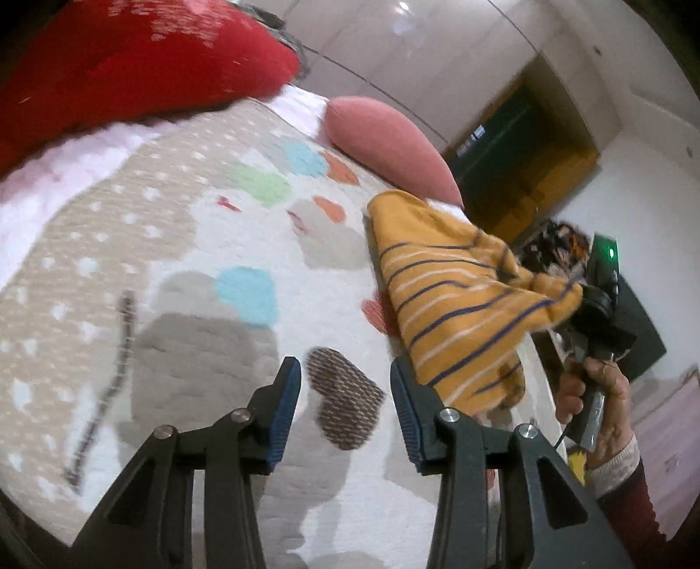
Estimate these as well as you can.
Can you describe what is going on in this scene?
A yellow garment with dark and white stripes lies on a bed with a patterned cover, and one end of it is being lifted by a hand-held device that a person is gripping on the right. Red and pink cushions sit farther back on the bed. Two dark gripper jaws reach in from the bottom of the view.
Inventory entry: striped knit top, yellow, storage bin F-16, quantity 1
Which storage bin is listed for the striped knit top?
The striped knit top is listed in storage bin F-16.
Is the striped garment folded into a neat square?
No, it is loosely spread out with one end lifted up.
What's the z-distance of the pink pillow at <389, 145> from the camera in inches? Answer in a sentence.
Seen from the camera, the pink pillow at <389, 145> lies at a depth of 20.9 inches.
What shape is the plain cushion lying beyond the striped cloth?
It is a rounded, elongated shape, like a plump oval.
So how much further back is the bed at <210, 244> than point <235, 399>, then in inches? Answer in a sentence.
Seen from the camera, the bed at <210, 244> lies further off than point <235, 399> by about 2.2 inches.
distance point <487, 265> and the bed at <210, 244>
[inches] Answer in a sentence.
Measured in 3D, the distance from point <487, 265> to the bed at <210, 244> is 11.6 inches.
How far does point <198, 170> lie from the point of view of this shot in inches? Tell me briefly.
Point <198, 170> appears at a camera distance of 9.0 inches.
